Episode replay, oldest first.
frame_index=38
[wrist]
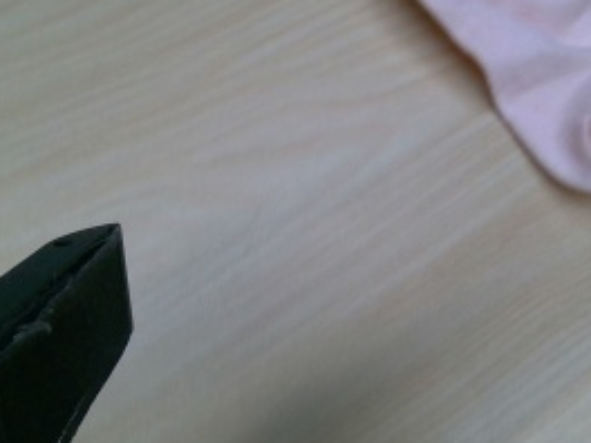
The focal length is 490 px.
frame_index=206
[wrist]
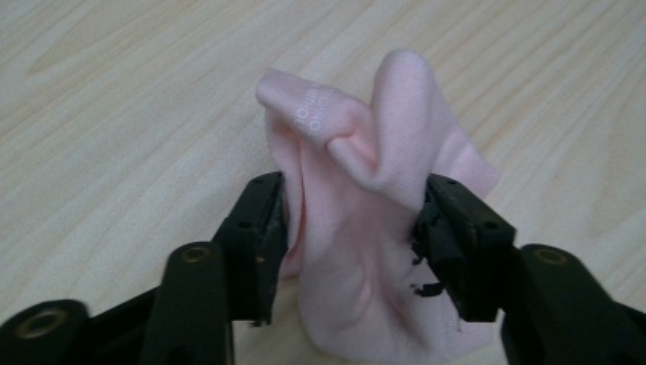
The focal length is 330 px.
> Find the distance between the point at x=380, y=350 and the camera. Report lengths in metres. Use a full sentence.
Looking through the camera, the point at x=380, y=350 is about 0.095 meters away.
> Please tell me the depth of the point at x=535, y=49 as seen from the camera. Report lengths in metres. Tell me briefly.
The point at x=535, y=49 sits 0.137 meters from the camera.
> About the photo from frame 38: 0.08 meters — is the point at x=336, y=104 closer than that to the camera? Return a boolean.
false
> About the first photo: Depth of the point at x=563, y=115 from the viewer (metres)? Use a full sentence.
The point at x=563, y=115 has a depth from the camera of 0.188 meters.
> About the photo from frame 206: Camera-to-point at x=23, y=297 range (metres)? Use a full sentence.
The point at x=23, y=297 appears at a camera distance of 0.113 meters.
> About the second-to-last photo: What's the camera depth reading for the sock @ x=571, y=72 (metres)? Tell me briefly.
The sock @ x=571, y=72 is at a depth of 0.196 meters.
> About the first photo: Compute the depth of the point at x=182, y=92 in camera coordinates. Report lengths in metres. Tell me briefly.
The depth of the point at x=182, y=92 is 0.195 meters.
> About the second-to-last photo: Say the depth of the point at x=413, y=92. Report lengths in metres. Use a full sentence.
In camera coordinates, the point at x=413, y=92 has a depth of 0.193 meters.
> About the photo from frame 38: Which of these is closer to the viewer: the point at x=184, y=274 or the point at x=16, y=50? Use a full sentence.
When the point at x=184, y=274 and the point at x=16, y=50 are compared by distance to the camera, the closer is the point at x=184, y=274.
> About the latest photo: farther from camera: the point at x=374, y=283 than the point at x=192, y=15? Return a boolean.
false
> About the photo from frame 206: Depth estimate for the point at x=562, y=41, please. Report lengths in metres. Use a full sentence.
The point at x=562, y=41 has a depth from the camera of 0.138 meters.
